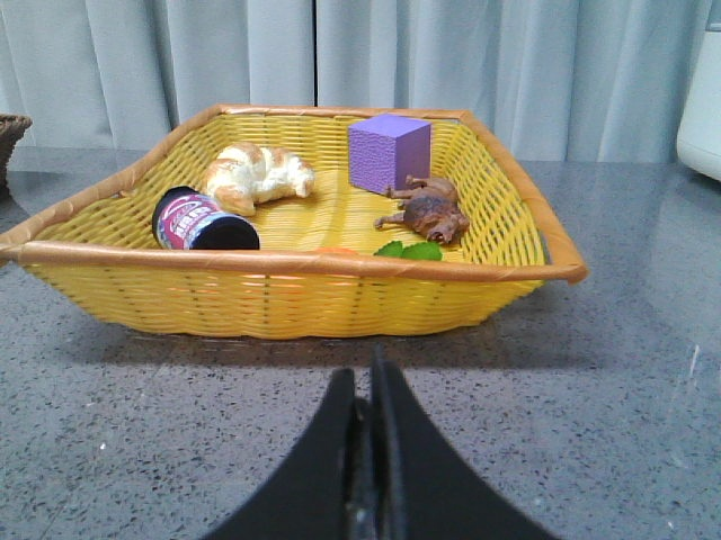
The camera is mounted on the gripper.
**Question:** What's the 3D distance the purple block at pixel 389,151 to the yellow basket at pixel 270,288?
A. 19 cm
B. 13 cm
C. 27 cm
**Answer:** C

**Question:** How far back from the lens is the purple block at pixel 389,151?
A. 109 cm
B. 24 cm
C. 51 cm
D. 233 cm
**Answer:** C

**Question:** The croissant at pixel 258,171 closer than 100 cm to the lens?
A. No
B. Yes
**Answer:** B

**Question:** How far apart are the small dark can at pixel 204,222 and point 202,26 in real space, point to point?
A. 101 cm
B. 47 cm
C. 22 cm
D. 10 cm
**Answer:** B

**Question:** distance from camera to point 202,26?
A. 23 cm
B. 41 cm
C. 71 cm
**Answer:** C

